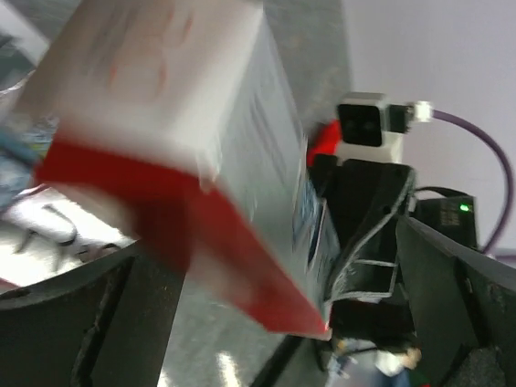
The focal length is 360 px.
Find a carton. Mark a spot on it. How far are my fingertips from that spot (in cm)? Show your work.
Where the fingertips would meet: at (293, 227), depth ≈ 14.9 cm
Carton: at (161, 78), depth ≈ 6.3 cm
Forward = object depth − fingertip depth = 6.3 − 14.9 = -8.6 cm
Right of the fingertips ≈ -2.2 cm
Down from the fingertips ≈ -3.7 cm
Straight-line distance = √(forward² + right² + down²) = √((-8.6)² + (-2.2)² + (-3.7)²) = 9.6 cm
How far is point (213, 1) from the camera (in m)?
0.070
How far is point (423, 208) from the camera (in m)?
0.340
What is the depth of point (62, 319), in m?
0.069
